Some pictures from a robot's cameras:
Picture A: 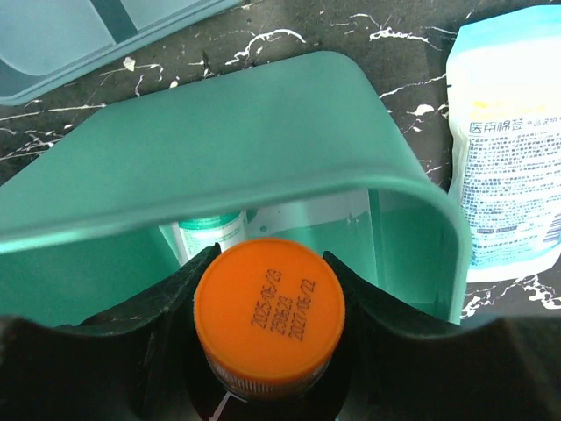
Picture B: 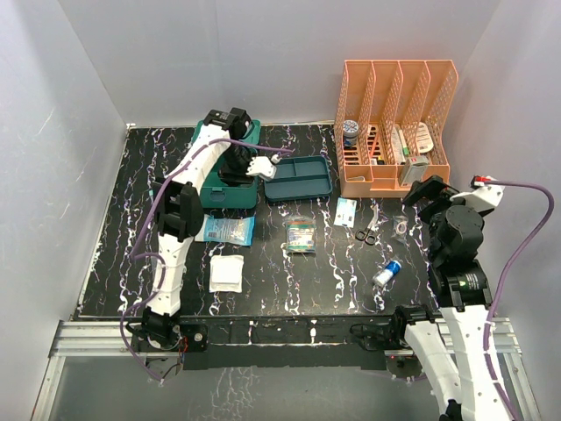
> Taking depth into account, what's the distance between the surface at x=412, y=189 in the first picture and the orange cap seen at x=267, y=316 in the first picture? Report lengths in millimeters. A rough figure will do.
37
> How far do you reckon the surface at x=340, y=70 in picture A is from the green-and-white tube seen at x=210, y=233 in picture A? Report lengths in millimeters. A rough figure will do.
98
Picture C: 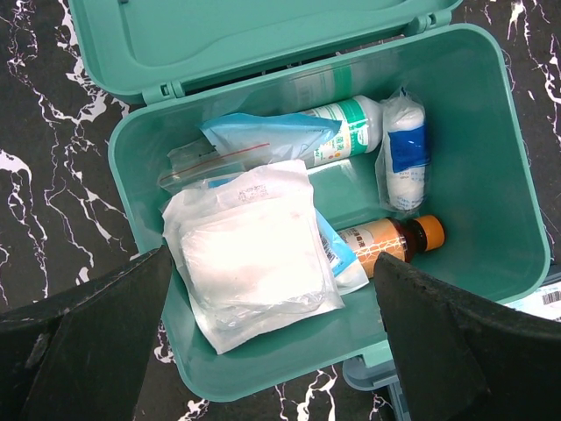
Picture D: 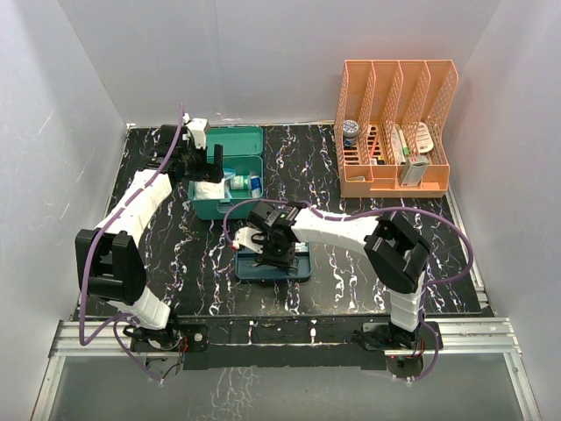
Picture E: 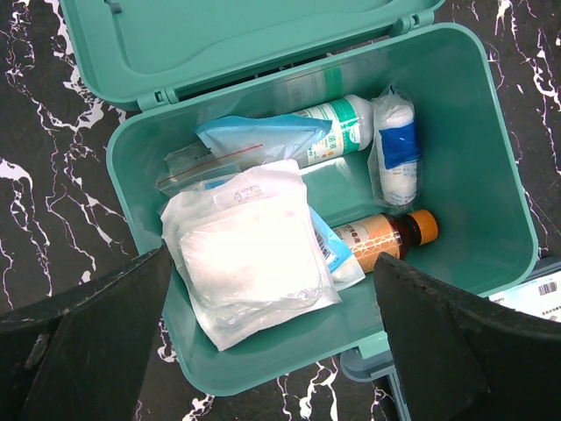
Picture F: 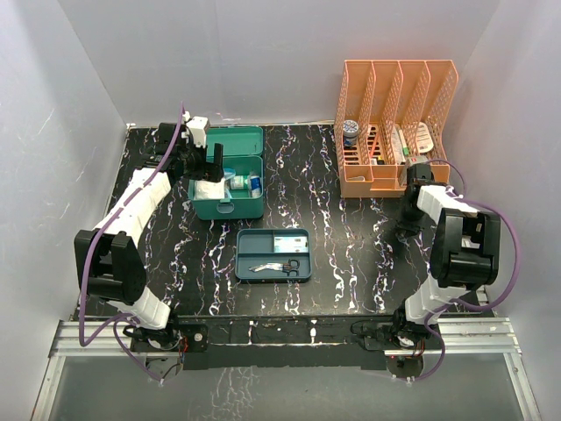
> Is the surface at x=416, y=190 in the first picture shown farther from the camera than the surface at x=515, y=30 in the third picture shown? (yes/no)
No
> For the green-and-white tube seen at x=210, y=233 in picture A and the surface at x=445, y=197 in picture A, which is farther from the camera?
green-and-white tube seen at x=210, y=233 in picture A
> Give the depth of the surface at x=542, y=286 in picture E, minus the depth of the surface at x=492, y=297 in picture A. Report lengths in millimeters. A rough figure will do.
60
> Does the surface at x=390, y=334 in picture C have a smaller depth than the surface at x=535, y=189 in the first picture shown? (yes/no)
Yes
